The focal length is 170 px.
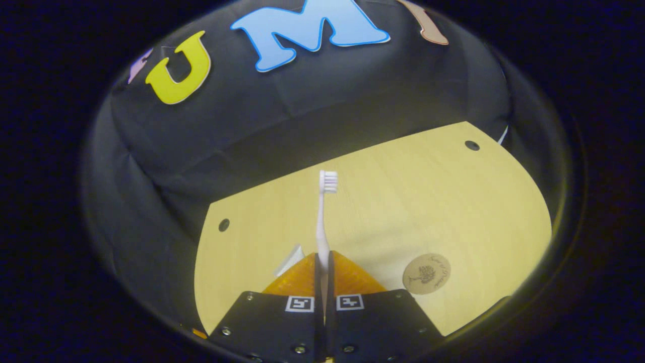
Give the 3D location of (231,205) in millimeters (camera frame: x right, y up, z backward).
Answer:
(-307, -34, -519)

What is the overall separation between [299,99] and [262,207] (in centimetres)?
35.3

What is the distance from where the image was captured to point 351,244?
30.5 cm

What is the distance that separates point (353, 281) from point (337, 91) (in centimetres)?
44.1

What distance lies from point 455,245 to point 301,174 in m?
0.454

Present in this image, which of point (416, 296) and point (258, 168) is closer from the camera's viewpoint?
point (416, 296)

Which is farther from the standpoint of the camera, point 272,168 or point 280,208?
point 272,168

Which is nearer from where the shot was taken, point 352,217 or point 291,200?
point 352,217

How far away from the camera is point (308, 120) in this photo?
1.332 feet

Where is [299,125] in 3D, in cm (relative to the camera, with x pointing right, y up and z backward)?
(-5.5, 22.5, -41.9)

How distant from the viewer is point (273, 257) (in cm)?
33.7

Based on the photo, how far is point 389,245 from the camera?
27.8 centimetres

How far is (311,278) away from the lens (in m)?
0.103

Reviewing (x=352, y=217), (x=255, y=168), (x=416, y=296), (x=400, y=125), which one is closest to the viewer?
(x=416, y=296)

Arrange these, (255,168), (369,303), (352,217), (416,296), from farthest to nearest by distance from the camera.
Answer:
1. (255,168)
2. (352,217)
3. (416,296)
4. (369,303)

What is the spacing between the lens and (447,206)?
0.274 metres

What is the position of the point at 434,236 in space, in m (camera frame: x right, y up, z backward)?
(0.218, -0.084, -0.252)

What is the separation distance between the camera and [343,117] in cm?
40.4

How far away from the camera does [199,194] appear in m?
0.613

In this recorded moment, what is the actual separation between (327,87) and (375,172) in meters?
0.277

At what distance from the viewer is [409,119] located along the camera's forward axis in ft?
1.334

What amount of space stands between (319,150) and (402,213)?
0.321 meters

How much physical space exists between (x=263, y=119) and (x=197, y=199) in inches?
21.13
